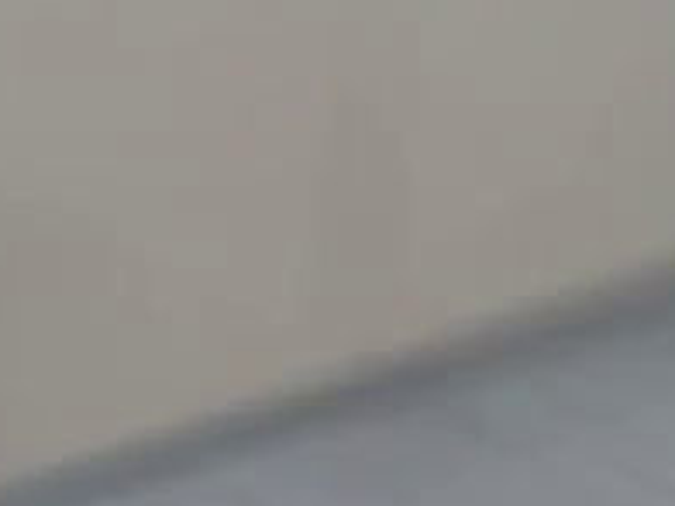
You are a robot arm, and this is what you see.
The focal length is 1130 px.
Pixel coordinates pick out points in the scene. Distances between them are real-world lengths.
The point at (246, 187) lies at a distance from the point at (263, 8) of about 16.2 centimetres.
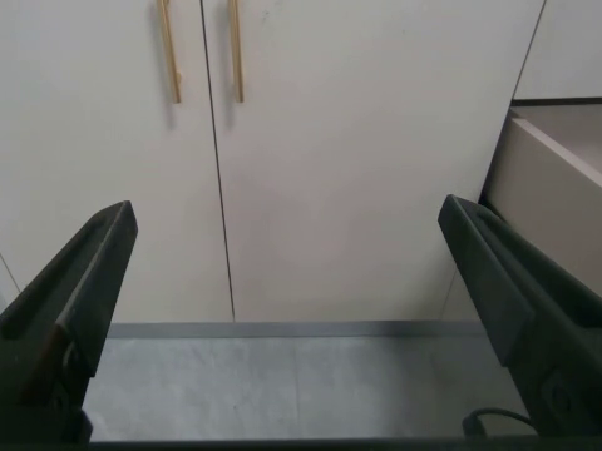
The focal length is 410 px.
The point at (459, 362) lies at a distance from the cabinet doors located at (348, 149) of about 58.7 centimetres.
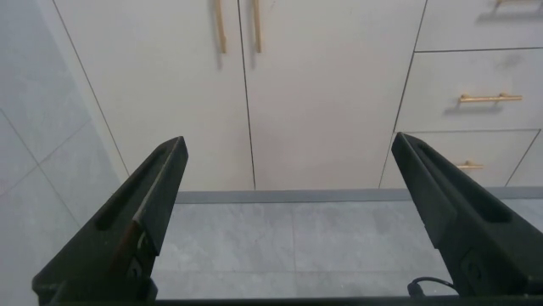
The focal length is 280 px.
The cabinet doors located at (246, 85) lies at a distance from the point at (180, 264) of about 58.6 centimetres.
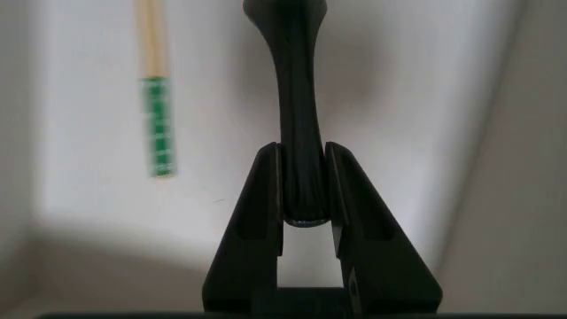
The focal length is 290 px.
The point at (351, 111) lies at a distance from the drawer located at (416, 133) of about 5.0 centimetres.
